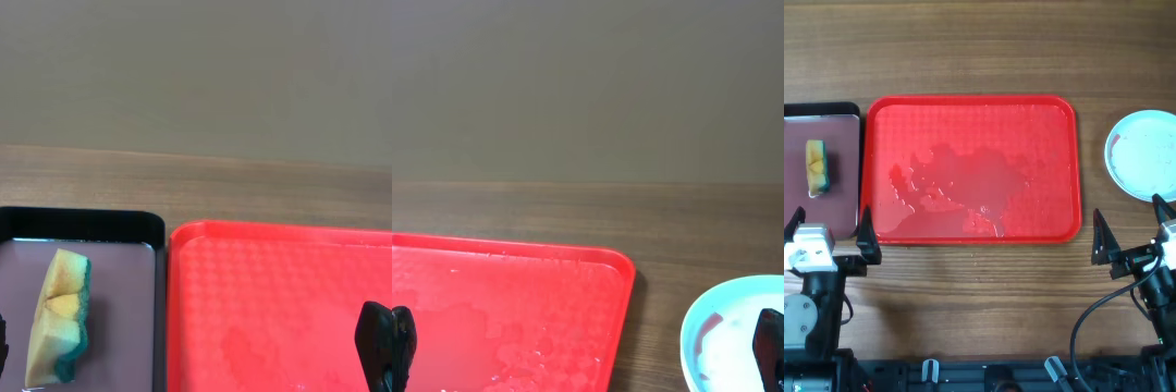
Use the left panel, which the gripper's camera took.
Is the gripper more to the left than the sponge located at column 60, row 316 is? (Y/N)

N

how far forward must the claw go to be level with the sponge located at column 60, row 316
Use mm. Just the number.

117

